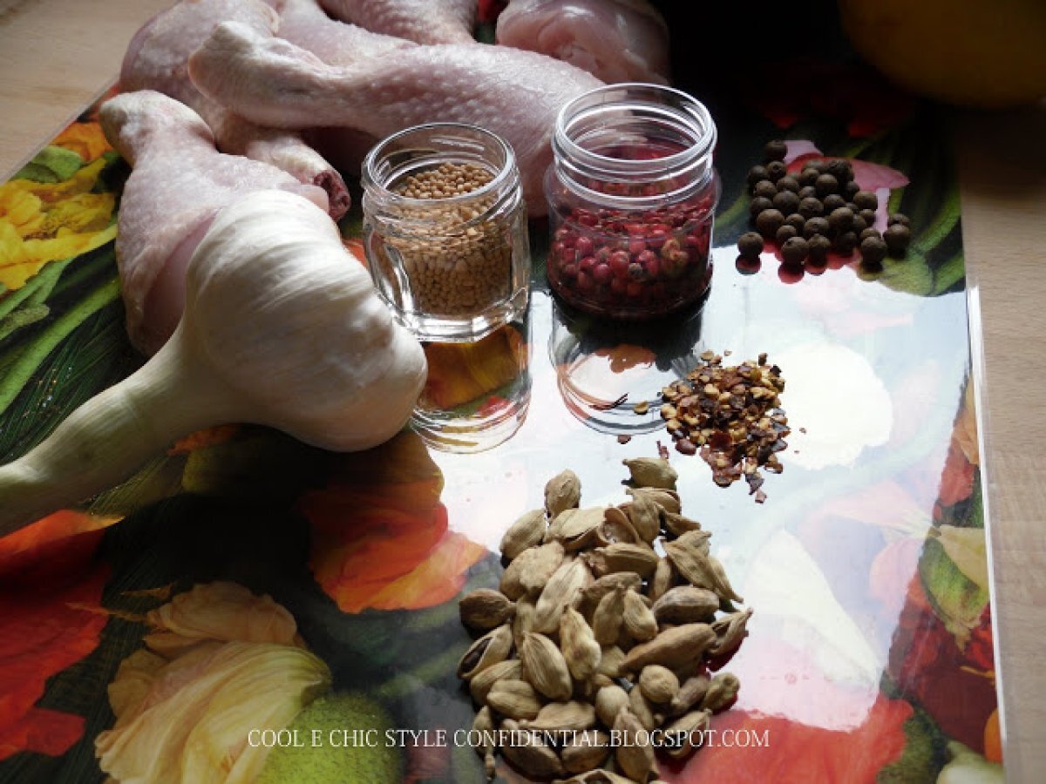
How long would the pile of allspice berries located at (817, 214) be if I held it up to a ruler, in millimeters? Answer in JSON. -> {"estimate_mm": 49}
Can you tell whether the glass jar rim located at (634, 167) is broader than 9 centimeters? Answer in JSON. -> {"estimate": false}
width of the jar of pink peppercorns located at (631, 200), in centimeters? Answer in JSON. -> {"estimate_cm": 5}
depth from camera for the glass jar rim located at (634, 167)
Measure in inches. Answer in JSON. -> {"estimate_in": 17}
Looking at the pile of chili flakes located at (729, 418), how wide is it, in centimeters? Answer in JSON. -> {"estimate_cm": 3}
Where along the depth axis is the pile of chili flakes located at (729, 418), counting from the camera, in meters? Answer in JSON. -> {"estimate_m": 0.43}
